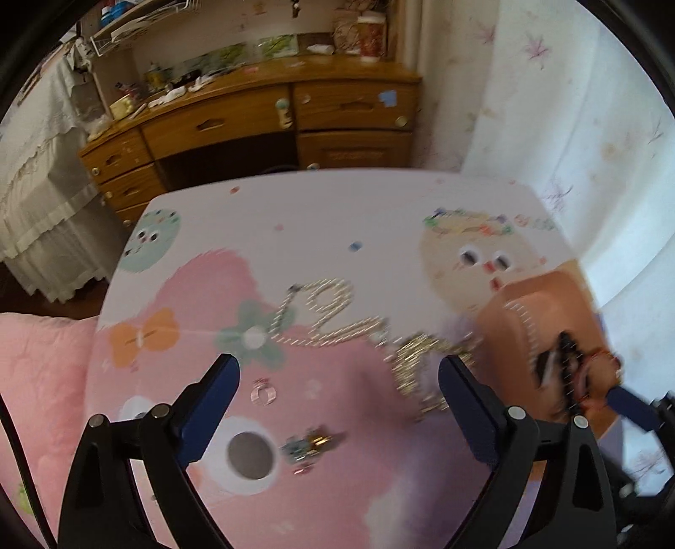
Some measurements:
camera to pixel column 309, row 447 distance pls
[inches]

That's 6.7in.

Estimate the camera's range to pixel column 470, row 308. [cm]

About 22.9cm from the camera.

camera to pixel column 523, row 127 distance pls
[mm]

289mm, roughly.

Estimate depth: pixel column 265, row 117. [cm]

About 58.7cm from the camera.

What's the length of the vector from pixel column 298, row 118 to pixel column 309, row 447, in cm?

I'd say 72.9cm.

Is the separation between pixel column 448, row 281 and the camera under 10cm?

No.

